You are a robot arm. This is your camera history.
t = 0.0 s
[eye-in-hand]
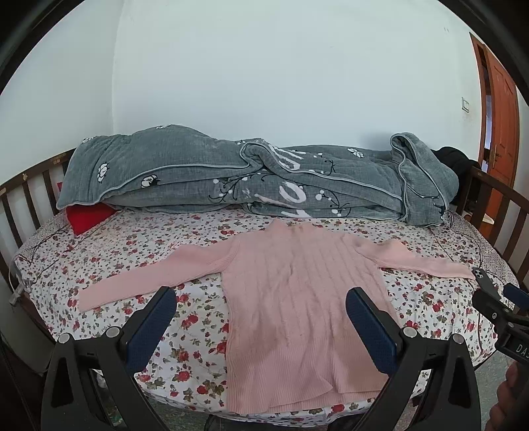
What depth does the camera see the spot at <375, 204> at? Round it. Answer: Estimated at 26 in.
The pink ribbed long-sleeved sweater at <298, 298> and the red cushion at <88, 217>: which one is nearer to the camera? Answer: The closer one is the pink ribbed long-sleeved sweater.
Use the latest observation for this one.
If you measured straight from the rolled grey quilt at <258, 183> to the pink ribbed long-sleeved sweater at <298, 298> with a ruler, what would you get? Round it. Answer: It's about 17 in.
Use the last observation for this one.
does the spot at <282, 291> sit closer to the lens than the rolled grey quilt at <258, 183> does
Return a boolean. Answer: true
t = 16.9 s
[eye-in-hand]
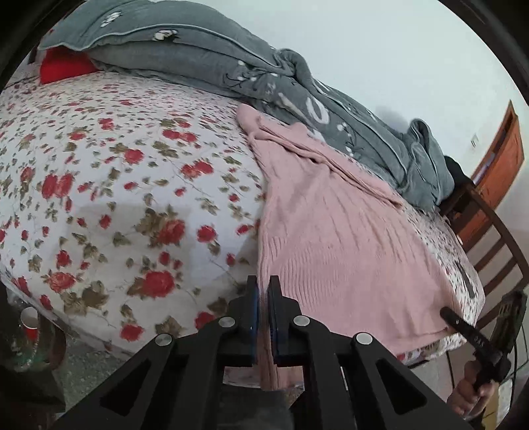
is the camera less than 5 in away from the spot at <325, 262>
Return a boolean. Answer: false
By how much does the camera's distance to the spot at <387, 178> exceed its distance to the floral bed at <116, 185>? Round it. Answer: The spot at <387, 178> is 21 in farther back.
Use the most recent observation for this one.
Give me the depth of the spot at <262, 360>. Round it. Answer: 4 in.
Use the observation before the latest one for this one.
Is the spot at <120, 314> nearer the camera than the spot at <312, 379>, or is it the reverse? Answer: It looks like the spot at <312, 379> is nearer.
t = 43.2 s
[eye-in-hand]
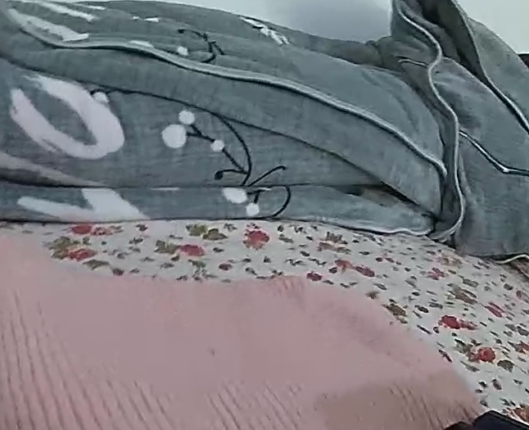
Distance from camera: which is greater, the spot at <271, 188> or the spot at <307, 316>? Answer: The spot at <271, 188> is more distant.
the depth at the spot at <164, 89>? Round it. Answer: It's roughly 17 in from the lens.
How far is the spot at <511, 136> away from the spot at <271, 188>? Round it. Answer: About 14 in, straight-line.
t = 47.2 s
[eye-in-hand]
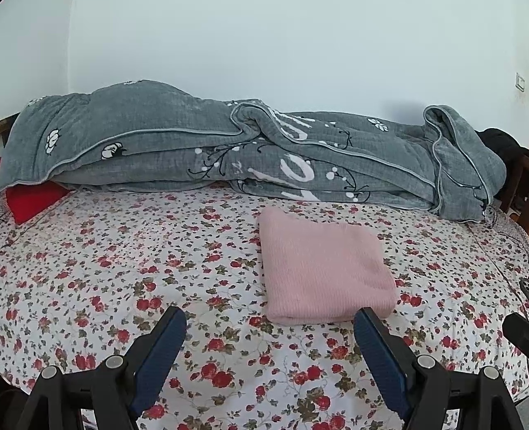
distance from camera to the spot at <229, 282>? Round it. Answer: Maybe 16 in.
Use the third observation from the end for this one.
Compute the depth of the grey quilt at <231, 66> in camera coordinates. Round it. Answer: Looks like 17 in.
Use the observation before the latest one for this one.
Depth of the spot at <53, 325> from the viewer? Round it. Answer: It's 7 in away.
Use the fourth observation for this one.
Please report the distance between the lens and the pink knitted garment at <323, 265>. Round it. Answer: Depth: 14 in.
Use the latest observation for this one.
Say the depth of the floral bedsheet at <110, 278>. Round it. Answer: It's about 15 in away.
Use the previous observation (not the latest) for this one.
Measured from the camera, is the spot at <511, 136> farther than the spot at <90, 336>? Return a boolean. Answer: true
